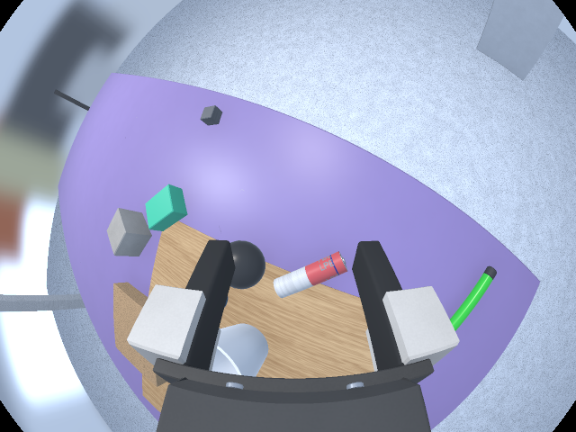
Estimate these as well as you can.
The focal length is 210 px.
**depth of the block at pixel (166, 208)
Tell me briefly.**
The distance from the camera to the block at pixel (166, 208) is 0.245 m.

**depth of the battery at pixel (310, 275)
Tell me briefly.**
The distance from the camera to the battery at pixel (310, 275) is 0.187 m.

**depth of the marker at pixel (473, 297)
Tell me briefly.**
The distance from the camera to the marker at pixel (473, 297) is 0.141 m.

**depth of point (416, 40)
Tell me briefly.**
The distance from the camera to point (416, 40) is 0.813 m.

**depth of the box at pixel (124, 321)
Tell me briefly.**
The distance from the camera to the box at pixel (124, 321) is 0.248 m.

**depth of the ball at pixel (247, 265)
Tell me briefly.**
The distance from the camera to the ball at pixel (247, 265) is 0.184 m.

